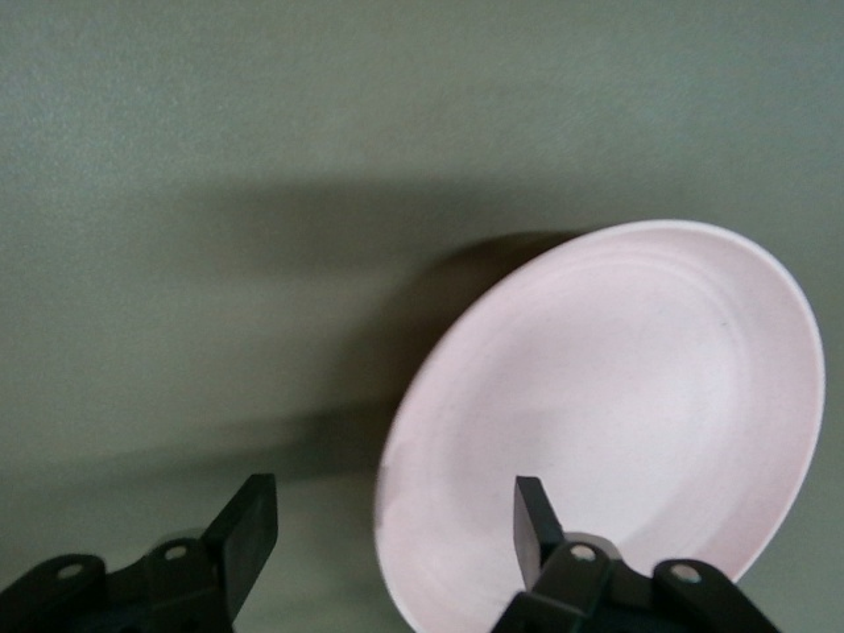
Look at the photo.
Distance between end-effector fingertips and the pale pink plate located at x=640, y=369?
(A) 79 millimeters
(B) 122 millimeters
(B)
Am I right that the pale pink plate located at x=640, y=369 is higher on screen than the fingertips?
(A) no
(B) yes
(B)
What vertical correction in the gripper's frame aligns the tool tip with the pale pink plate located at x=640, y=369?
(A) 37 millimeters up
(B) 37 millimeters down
(A)
